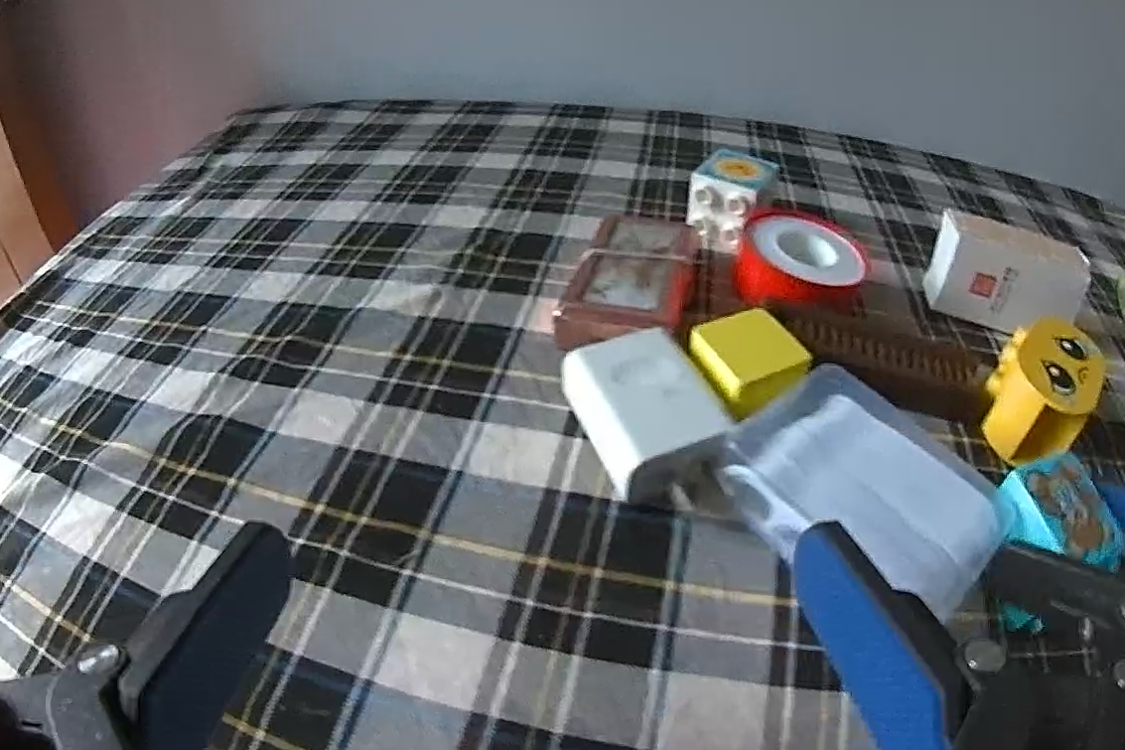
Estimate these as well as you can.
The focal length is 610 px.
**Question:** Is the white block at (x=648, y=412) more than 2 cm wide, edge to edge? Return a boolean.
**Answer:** true

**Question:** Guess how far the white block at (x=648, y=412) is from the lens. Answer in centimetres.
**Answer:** 16.6

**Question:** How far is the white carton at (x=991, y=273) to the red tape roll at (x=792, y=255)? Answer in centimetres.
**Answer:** 9.3

